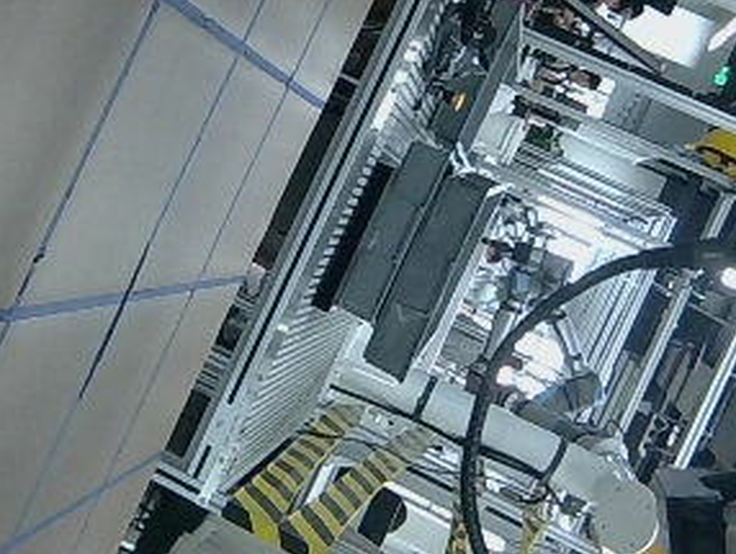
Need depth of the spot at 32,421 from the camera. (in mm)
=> ~944 millimeters.
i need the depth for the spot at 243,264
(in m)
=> ~1.437 meters.
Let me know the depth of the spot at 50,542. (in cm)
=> ~117.3 centimeters.
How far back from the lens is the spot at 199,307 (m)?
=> ~1.313 meters.
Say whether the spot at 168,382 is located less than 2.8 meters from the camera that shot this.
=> Yes.
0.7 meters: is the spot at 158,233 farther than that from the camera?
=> Yes.
